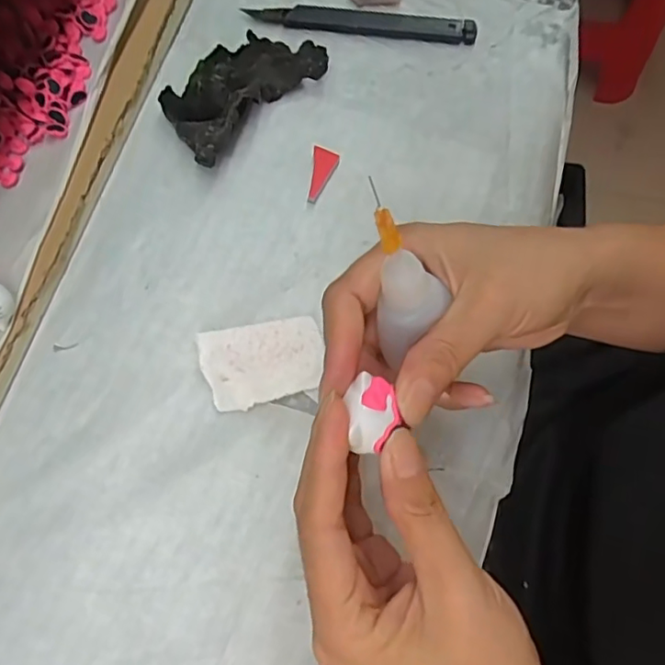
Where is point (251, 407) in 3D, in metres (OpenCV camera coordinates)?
(-0.040, 0.037, 0.284)

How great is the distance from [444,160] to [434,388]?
0.616ft

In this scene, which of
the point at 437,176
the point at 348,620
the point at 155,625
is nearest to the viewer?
the point at 348,620

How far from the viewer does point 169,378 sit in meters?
0.298

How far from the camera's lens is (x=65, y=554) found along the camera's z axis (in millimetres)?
272

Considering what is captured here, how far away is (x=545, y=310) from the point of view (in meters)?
0.205

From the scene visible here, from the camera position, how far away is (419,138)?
0.339 m

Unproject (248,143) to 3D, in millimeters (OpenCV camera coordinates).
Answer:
(-51, -114, 345)

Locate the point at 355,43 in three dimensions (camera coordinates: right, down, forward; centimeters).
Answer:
(1.4, -18.6, 36.8)

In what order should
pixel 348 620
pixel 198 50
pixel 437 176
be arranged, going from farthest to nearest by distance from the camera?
1. pixel 198 50
2. pixel 437 176
3. pixel 348 620

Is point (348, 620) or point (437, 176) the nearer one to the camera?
point (348, 620)

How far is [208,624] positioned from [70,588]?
0.068m

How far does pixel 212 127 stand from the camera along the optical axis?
324mm

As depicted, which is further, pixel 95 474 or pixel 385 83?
pixel 385 83

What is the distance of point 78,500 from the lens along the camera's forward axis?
28.0 centimetres

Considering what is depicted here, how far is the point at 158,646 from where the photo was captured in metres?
0.258

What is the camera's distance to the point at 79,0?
1.169ft

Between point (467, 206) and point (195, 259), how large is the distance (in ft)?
0.518

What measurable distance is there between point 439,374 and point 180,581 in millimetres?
166

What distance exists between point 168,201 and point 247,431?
14.4cm

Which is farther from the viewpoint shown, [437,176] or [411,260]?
[437,176]

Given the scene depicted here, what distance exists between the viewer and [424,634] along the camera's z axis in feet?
0.569
